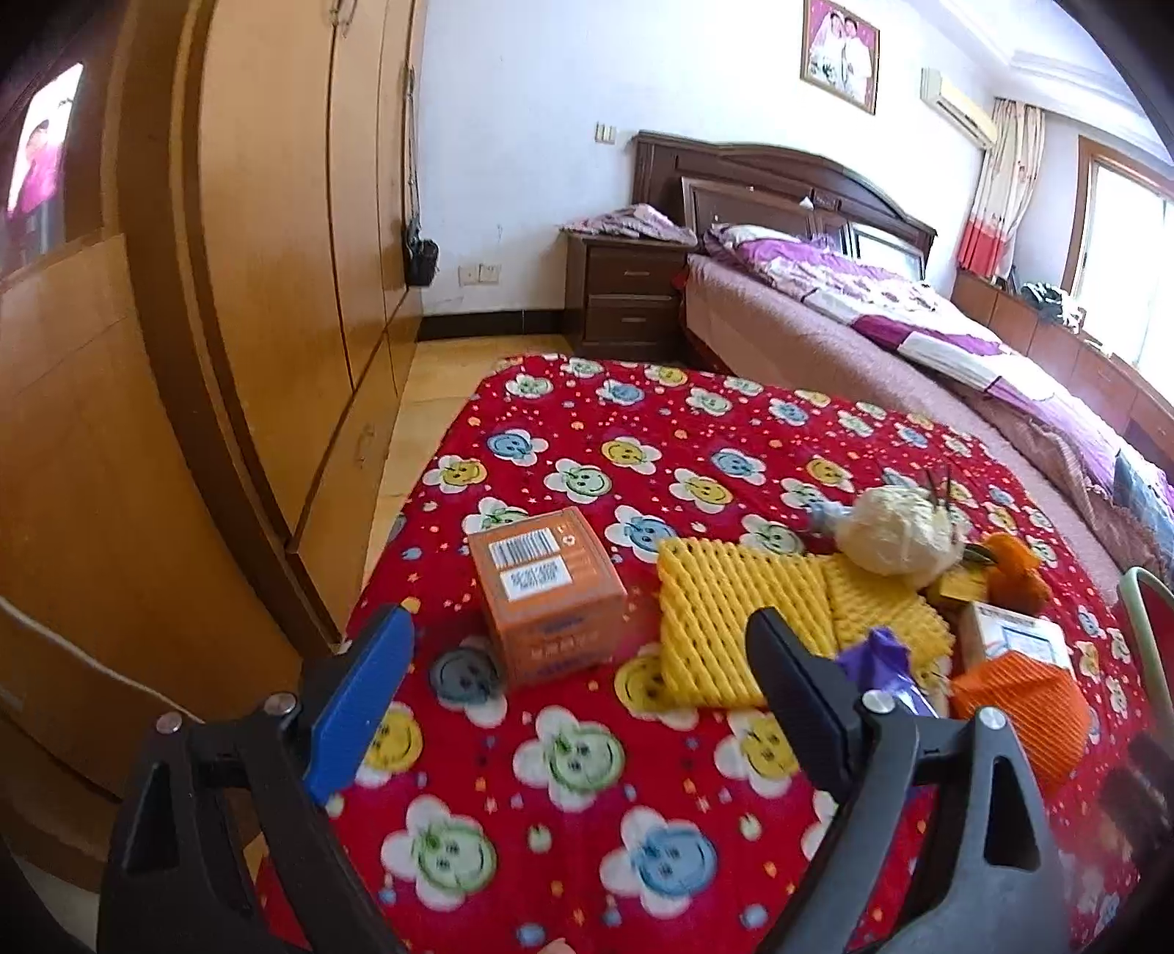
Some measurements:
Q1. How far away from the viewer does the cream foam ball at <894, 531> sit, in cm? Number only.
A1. 18.0

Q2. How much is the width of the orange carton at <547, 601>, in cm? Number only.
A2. 4.5

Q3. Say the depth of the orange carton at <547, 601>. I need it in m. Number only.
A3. 0.138

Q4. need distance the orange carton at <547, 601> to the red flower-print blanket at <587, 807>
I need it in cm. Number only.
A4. 7.6

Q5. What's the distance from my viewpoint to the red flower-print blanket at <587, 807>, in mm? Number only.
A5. 126

